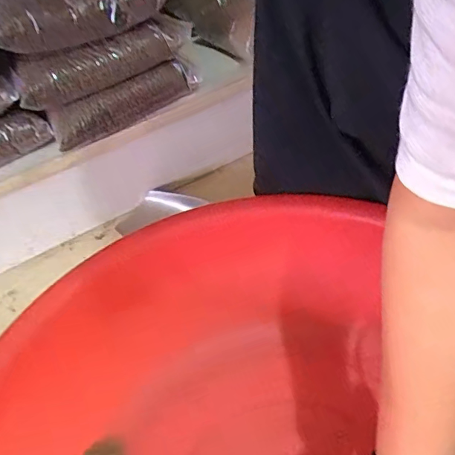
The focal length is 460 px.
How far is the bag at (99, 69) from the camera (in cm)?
58.3
